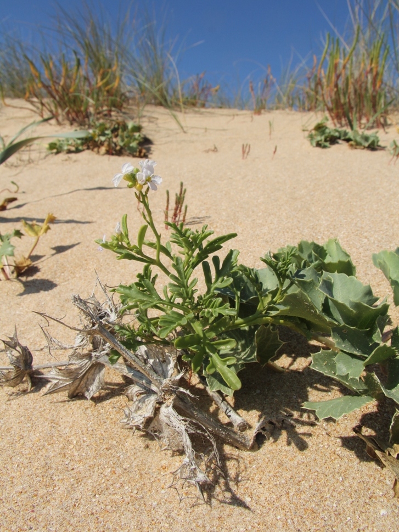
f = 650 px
> Estimate how far the point at (142, 175) lies from the dry spiny bract at (78, 377) in the physical scene. In meters, please. Tell me briefly.
About 0.154 metres, straight-line.
> How far away from the viewer does the flower cluster at (139, 175) sit (meters)? Tell me briefly.
Close to 0.415 metres.
> Using depth, how far is the lobed leaf at (337, 406) from the flower cluster at (139, 175) (meters)? Tell me briefly.
Around 0.192 metres.
> Can you tell how far the dry spiny bract at (78, 377) is from the camera (meters)? Tell me briefly.
Around 0.463 metres.
> At what distance from the camera does the point at (242, 408) appear (meters)? Tell me briefly.
Roughly 0.465 metres.
> Would you say the point at (12, 417) or the lobed leaf at (337, 406) is farther from the camera? Answer in a sentence.
That would be the point at (12, 417).
> Tell which is farther away: the point at (142, 175) or the point at (285, 368). Answer in a sentence.
The point at (285, 368), it's more distant.
> distance from camera to the green stem at (155, 232) (meters)? Answer in a sentence.
The green stem at (155, 232) sits about 0.432 metres away.
